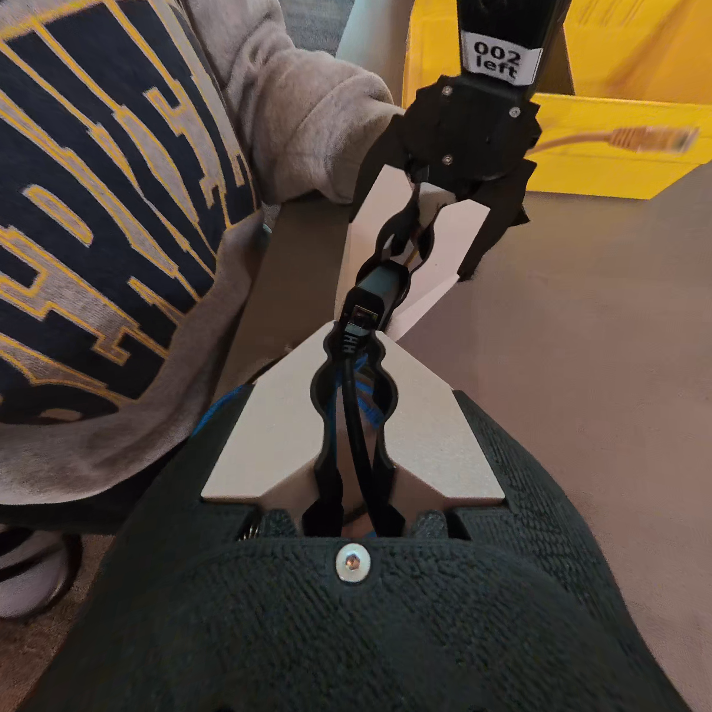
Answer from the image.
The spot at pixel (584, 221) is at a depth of 32.9 cm.
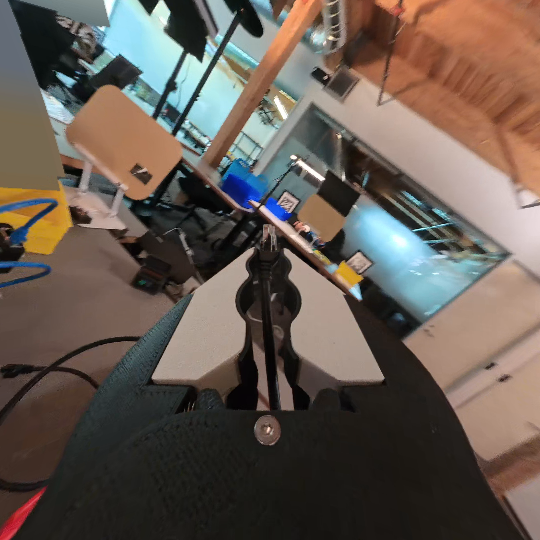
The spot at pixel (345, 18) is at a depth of 235.2 cm.
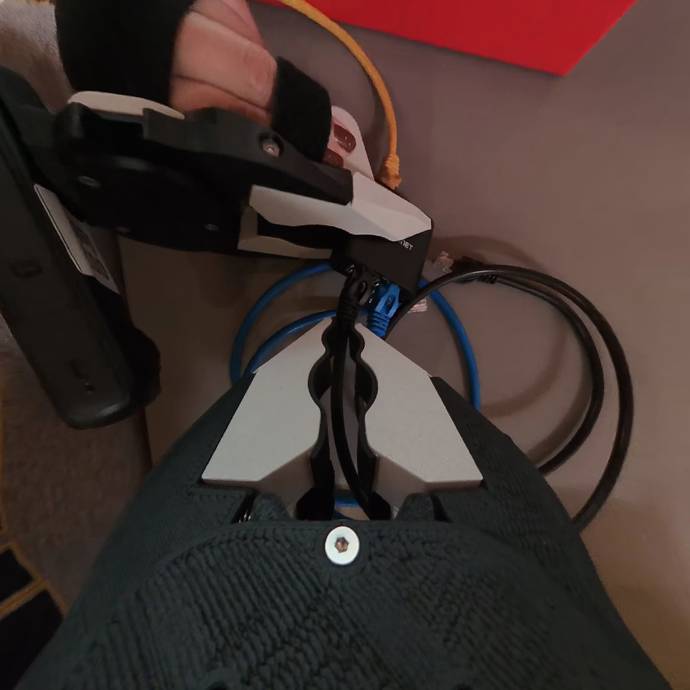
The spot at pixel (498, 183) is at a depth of 18.9 cm.
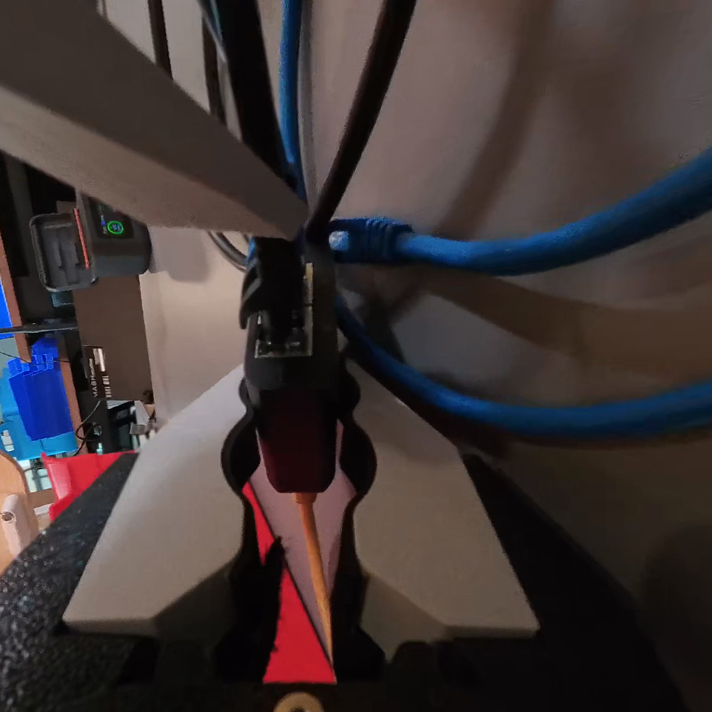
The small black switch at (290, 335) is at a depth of 10.2 cm.
